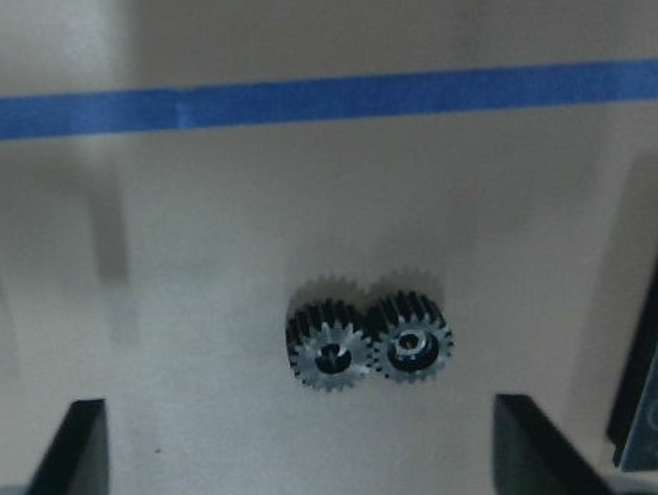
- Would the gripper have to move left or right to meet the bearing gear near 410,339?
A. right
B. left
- A
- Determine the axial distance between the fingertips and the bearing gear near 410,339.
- 2.0cm
